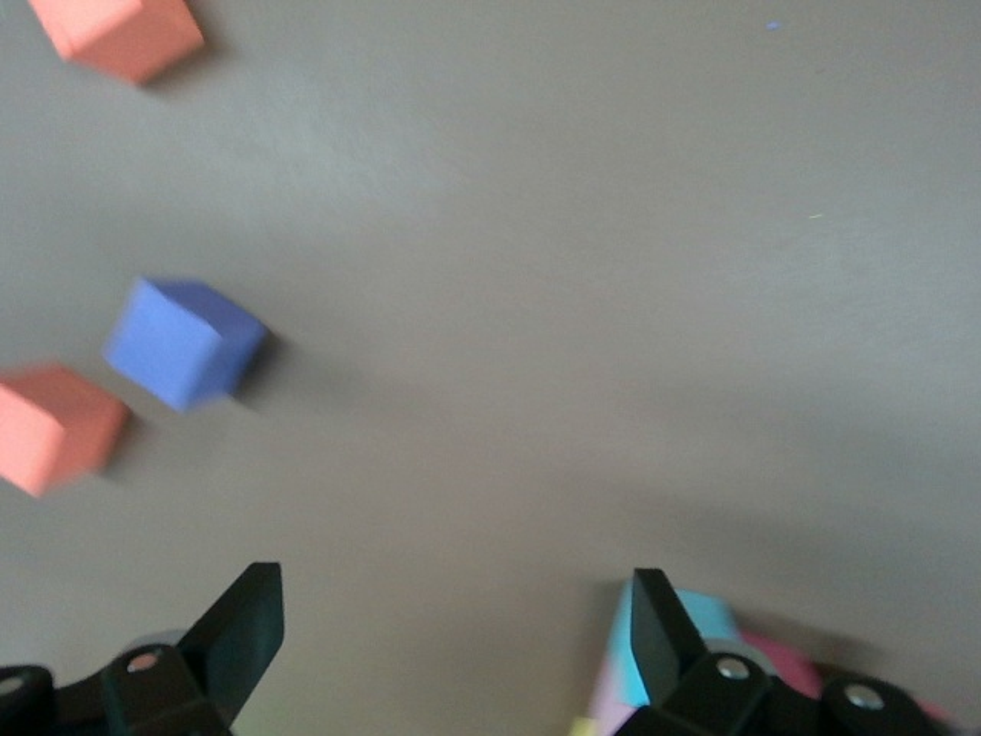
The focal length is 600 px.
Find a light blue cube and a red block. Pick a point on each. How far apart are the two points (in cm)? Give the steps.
Light blue cube: pixel (186, 344), depth ≈ 37.3 cm
Red block: pixel (59, 420), depth ≈ 39.7 cm
Difference across the image ≈ 11.2 cm
Depth difference = 39.7 − 37.3 = 2.4 cm
Straight-line distance = √(difference across the image² + depth difference²) = √(11.2² + 2.4²) = 11.5 cm
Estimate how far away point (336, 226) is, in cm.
40.7
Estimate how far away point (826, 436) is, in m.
0.396
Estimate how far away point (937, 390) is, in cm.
38.3
